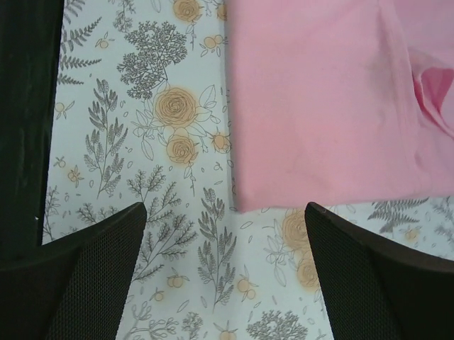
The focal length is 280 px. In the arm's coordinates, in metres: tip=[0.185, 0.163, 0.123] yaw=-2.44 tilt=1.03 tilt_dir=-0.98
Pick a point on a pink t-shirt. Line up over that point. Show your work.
Pink t-shirt: pixel (342, 92)
Spot straight below the gripper: (204, 211)
Error right in the image ≈ 0.146 m
Error up in the image ≈ 0.126 m
Image right, in the arm's axes = (cos(yaw), sin(yaw)) = (cos(-2.44), sin(-2.44)) = (-0.764, -0.645)
Image up, in the arm's axes = (-sin(yaw), cos(yaw)) = (0.645, -0.764)
Move = error right * image right + error up * image up = 0.146 * (-0.764, -0.645) + 0.126 * (0.645, -0.764) = (-0.030, -0.190) m
Target = tip + move = (0.185, 0.163) + (-0.030, -0.190) = (0.155, -0.027) m
Length of the move = sqrt((-0.030)^2 + (-0.190)^2) = 0.192 m
Lined up already (within 0.02 m)? 0.192 >= 0.02, so no
